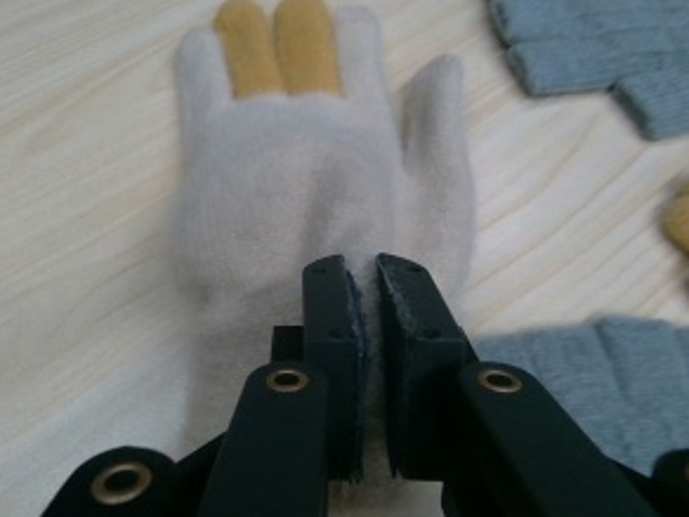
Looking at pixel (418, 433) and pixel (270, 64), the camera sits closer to pixel (418, 433).
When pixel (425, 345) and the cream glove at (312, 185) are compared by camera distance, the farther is the cream glove at (312, 185).
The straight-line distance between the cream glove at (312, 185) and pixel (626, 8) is 16 cm.
